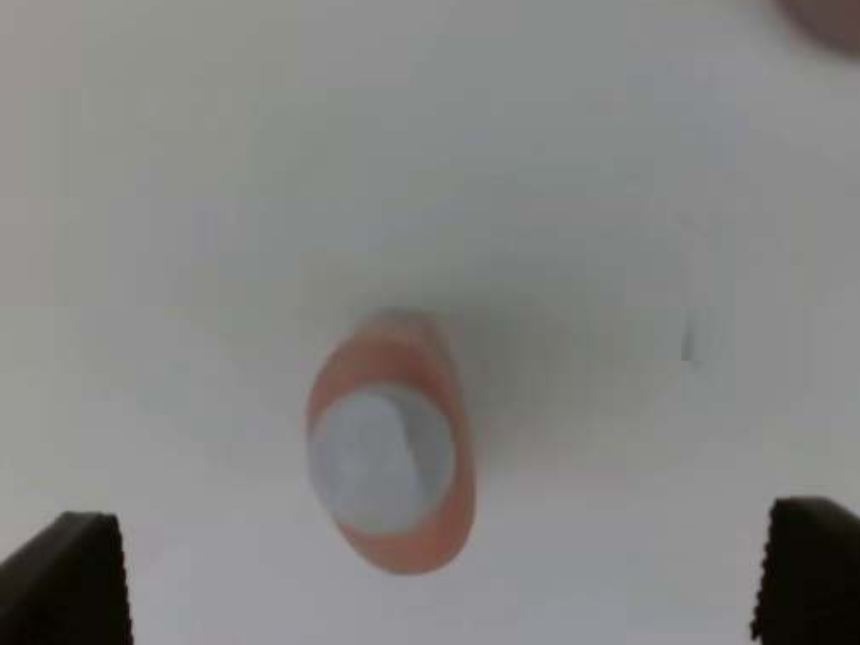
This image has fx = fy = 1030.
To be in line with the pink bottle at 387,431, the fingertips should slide 0.9 cm to the left.
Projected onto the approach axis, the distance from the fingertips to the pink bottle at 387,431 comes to 6.3 cm.
